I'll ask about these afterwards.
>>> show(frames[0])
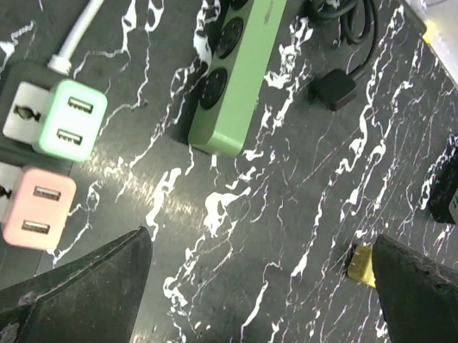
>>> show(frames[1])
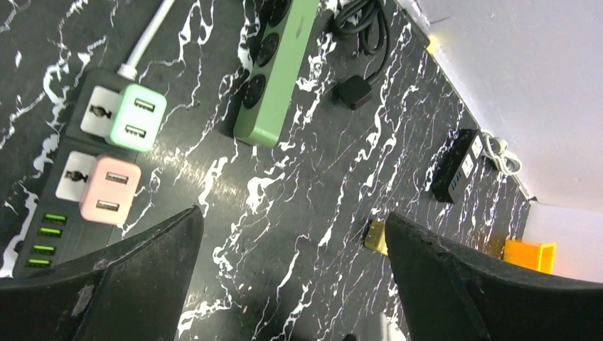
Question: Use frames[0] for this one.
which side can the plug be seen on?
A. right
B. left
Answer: B

